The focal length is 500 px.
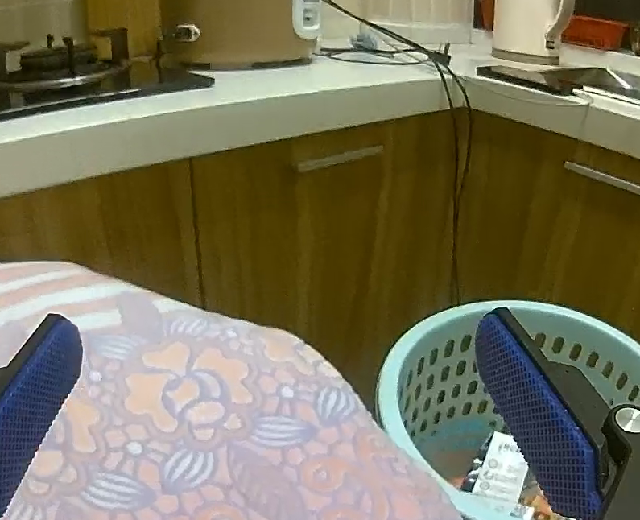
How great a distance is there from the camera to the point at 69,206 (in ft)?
1.412

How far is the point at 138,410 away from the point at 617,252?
24.35 inches

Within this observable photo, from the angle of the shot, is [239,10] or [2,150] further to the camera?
[239,10]

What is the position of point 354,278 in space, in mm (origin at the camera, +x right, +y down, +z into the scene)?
(52, 28, 745)

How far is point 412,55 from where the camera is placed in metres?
0.852

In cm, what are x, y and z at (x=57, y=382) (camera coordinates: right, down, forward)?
(-5.2, 2.7, 8.8)

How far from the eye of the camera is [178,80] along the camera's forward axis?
53.4cm

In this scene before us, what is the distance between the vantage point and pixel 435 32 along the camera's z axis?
3.855 ft

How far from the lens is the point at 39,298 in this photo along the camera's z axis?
338mm

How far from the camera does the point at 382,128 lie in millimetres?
647

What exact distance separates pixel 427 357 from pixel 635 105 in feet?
1.517

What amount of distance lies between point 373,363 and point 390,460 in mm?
628

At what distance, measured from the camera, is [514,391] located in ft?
0.295

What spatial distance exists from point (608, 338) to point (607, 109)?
11.87 inches

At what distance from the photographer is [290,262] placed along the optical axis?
2.133ft

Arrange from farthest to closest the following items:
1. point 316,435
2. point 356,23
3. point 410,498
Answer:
point 356,23 → point 316,435 → point 410,498

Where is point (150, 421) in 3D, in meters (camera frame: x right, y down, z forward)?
(-0.095, 0.096, 0.264)

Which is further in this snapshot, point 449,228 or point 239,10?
point 449,228

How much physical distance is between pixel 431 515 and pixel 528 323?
0.283 meters

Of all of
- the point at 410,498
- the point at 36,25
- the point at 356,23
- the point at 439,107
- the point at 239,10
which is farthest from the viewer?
the point at 356,23

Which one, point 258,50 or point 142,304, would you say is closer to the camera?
point 142,304

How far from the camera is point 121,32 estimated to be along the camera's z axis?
0.662 meters

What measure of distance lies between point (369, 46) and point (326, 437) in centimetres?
84.8
